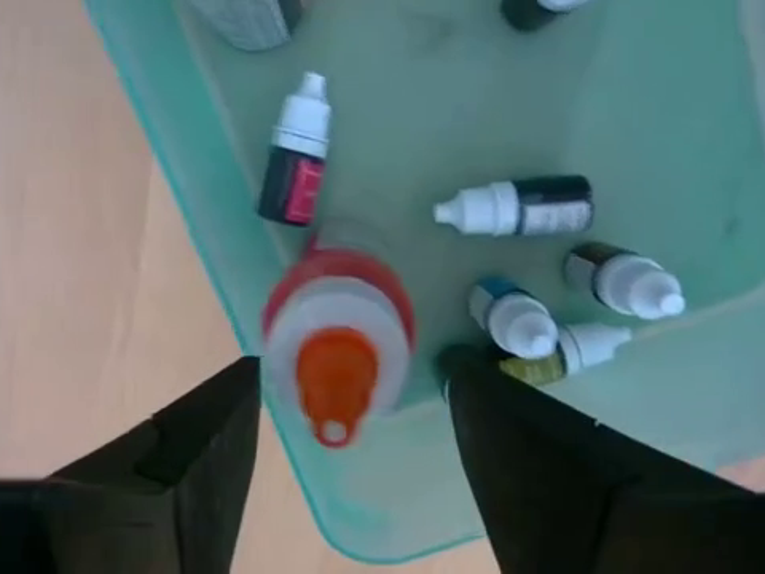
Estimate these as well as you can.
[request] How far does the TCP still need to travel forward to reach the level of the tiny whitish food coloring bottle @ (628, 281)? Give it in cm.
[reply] 4.3
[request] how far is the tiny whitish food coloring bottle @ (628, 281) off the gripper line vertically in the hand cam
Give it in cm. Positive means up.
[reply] 0.8
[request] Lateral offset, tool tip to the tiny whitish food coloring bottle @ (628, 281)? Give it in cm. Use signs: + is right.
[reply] 8.1
